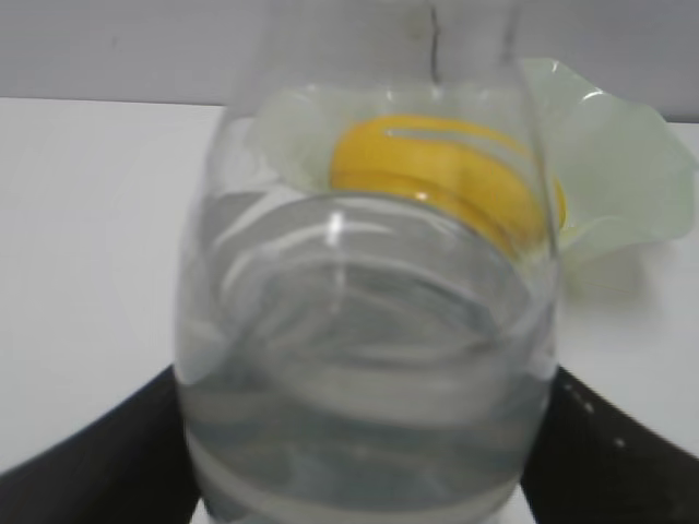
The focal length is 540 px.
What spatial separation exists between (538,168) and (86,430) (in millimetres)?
289

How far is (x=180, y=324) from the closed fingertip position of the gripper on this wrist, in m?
0.12

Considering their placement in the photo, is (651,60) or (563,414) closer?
(563,414)

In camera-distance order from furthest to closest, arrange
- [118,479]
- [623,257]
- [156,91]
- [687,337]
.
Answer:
[156,91], [623,257], [687,337], [118,479]

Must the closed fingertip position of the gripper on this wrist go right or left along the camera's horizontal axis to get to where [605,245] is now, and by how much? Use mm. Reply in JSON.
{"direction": "right", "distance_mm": 100}

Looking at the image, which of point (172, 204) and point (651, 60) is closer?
point (172, 204)

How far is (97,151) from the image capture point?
321 millimetres

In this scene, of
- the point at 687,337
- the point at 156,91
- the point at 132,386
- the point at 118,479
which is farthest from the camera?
the point at 156,91

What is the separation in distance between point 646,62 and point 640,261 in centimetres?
20.5

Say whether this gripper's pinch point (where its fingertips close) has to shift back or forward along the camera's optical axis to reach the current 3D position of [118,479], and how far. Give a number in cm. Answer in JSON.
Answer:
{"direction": "back", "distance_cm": 4.6}

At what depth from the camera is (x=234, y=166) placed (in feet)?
1.00

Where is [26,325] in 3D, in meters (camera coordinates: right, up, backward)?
(-0.125, -0.033, -0.210)

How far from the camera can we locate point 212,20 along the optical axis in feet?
1.19

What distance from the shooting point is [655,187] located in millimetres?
248

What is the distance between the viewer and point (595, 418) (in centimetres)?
8.7

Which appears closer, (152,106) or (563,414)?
(563,414)

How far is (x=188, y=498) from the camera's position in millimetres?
102

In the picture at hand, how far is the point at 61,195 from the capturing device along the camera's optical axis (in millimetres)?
282

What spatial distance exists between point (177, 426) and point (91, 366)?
0.394 ft

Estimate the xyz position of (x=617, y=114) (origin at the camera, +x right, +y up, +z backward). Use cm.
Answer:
(14.8, 7.0, -29.9)

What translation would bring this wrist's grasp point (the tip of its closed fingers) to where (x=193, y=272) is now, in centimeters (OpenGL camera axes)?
(-7.1, 2.2, -11.7)

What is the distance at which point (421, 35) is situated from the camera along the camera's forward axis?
14.55 inches

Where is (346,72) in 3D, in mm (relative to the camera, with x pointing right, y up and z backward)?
(-2, 117, -375)

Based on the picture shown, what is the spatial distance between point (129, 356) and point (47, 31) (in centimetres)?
27.0

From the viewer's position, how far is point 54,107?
363 millimetres

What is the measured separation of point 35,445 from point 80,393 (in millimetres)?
21

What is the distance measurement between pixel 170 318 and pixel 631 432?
178 millimetres
